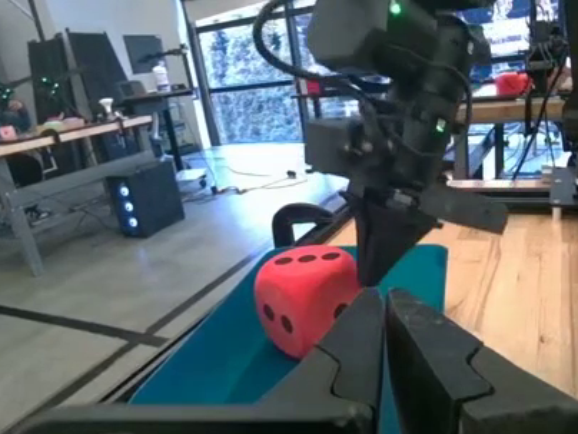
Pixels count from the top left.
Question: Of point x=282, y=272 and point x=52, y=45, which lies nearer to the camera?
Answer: point x=282, y=272

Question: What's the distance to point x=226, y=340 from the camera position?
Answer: roughly 404 millimetres

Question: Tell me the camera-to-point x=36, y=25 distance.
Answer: roughly 4298 millimetres

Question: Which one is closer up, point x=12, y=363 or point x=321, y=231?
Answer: point x=321, y=231

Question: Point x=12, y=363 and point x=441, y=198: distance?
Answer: roughly 2450 millimetres

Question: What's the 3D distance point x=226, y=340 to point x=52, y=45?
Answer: roughly 4020 millimetres

